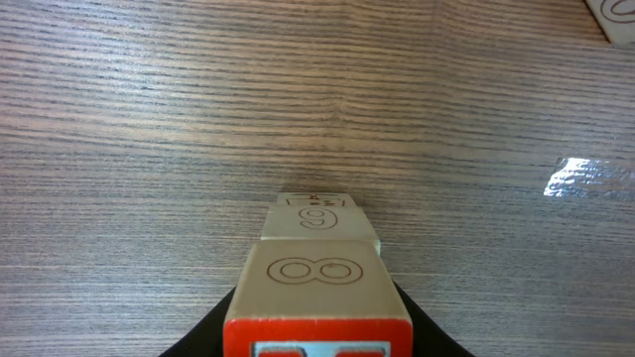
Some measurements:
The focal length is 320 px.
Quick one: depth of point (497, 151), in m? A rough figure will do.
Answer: ~0.14 m
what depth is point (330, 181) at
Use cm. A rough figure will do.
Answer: ~14 cm
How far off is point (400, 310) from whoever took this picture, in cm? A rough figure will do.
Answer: ~6 cm
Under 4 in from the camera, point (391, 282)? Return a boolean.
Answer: true
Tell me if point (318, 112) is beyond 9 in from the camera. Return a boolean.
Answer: false
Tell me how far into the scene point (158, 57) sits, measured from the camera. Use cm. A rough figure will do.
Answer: ~12 cm
